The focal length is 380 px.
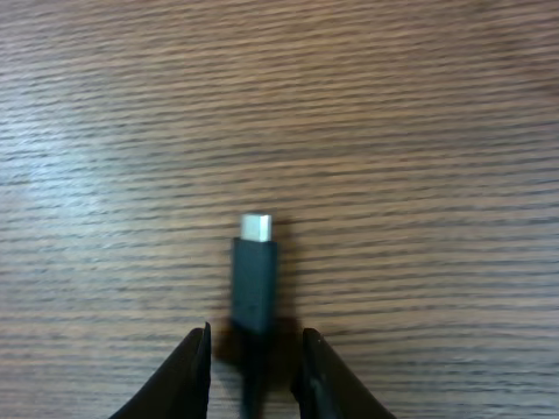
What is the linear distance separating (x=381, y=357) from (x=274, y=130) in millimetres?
64

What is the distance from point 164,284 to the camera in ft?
0.330

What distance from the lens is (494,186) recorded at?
95mm

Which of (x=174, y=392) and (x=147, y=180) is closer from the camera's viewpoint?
(x=174, y=392)

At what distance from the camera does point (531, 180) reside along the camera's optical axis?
0.094 metres

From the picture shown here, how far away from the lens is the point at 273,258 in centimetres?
9.7

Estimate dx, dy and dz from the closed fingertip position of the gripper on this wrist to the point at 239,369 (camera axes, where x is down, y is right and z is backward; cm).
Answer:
(0.8, -0.4, -0.5)

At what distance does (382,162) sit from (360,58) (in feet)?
0.088

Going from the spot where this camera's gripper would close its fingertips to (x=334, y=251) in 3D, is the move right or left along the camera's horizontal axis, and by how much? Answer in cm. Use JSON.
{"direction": "right", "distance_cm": 2.0}

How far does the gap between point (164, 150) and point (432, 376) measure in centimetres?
9.0

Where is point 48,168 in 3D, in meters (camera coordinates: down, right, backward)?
(-0.012, -0.066, -0.103)

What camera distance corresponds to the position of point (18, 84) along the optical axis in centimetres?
10.3

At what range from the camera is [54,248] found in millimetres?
103

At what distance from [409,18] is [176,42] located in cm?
6.0

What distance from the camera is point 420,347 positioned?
0.096 meters

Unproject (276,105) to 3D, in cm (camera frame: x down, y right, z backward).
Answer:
(-2.7, -0.1, -9.8)

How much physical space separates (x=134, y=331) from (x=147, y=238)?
26 mm

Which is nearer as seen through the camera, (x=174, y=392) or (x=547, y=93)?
(x=174, y=392)

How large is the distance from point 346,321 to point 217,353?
35 millimetres

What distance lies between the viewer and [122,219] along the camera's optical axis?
0.101 metres

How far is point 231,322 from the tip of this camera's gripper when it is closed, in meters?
0.009

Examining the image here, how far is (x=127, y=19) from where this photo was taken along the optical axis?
101 millimetres

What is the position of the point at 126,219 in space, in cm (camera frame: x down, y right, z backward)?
(0.3, -4.2, -10.1)
